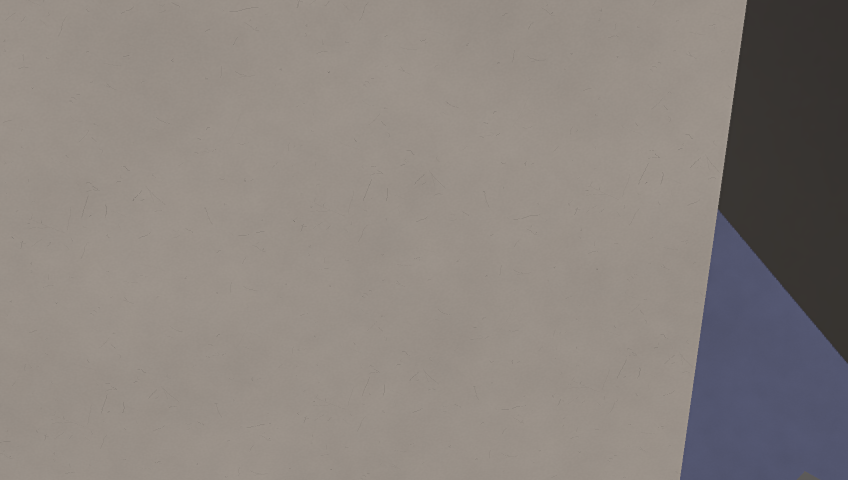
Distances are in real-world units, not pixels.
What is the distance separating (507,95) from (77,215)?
12.6cm

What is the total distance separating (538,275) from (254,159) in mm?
97

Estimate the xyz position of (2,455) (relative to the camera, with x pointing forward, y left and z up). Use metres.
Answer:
(0.731, 0.129, -0.066)

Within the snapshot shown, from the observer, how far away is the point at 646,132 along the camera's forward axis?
0.673 meters

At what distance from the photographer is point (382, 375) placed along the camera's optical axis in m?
0.726

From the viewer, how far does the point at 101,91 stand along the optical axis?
64.1cm

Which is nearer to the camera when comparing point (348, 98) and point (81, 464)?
point (348, 98)

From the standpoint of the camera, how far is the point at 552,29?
64.4 cm

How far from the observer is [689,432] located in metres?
1.289

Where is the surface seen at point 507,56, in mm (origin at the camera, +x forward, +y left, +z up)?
(649, -23, 50)

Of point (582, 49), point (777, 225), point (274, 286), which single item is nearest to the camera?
point (582, 49)

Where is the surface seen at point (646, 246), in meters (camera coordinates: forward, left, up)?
(0.703, -0.066, -0.002)

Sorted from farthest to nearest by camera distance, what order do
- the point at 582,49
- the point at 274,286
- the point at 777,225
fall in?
the point at 777,225, the point at 274,286, the point at 582,49

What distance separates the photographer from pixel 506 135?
2.191 ft

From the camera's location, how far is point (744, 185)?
2107mm

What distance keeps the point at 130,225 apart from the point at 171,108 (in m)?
0.044

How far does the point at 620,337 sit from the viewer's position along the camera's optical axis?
72.7 centimetres

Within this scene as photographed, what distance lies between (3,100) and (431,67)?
0.116 metres

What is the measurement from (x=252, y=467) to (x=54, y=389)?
0.233ft

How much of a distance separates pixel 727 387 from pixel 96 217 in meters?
0.701

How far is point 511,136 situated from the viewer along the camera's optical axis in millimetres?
668

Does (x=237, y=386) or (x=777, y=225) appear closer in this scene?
(x=237, y=386)

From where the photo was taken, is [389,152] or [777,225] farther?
[777,225]
